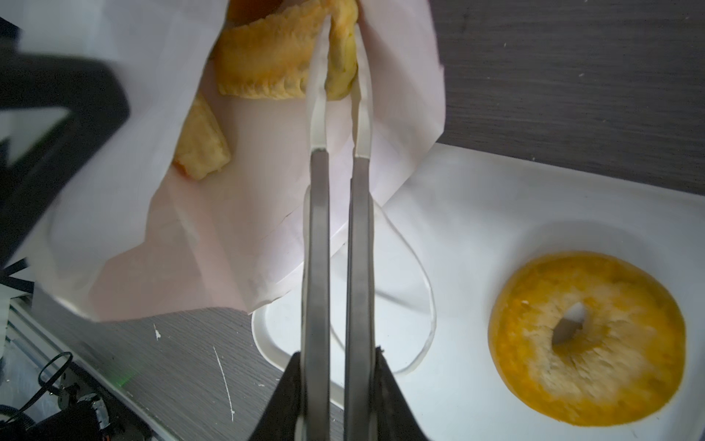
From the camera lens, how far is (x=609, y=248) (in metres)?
0.16

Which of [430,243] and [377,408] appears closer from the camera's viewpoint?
[377,408]

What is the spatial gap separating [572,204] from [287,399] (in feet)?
0.68

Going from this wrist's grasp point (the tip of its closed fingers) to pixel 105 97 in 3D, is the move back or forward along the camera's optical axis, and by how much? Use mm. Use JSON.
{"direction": "back", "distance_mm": 19}

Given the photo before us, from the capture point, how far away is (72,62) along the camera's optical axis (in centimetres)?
6.7

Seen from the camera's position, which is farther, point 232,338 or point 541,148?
point 232,338

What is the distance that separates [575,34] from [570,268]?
15.0 cm

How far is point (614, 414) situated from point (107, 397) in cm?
53.2

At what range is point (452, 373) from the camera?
0.19 meters

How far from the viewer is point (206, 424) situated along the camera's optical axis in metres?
0.29

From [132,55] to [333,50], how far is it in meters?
0.08

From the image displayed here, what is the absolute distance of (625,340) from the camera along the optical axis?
0.436ft

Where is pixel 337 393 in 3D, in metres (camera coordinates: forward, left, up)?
(0.228, -0.001, -0.148)

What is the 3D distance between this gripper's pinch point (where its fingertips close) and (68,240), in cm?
11.5

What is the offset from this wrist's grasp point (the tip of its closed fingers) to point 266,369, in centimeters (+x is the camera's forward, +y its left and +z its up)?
(16.6, 7.2, -9.4)

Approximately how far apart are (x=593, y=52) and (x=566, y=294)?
6.00 inches

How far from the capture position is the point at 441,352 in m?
0.20

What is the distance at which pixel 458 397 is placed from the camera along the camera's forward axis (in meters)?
0.19

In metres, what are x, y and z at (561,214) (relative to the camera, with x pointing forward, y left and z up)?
(0.168, -0.154, 0.006)

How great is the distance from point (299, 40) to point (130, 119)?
0.12m

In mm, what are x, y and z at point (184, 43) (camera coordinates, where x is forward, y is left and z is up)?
(81, 50, 55)

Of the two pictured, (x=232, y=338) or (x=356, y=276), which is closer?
(x=356, y=276)

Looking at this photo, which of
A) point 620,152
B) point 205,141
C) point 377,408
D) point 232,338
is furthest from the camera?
point 232,338

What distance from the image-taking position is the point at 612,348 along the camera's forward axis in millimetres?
135

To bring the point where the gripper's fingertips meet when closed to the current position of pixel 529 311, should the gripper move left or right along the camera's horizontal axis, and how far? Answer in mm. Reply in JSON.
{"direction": "right", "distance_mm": 118}

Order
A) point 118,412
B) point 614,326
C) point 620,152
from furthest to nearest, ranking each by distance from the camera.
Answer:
point 118,412 > point 620,152 > point 614,326

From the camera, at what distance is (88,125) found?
0.08 m
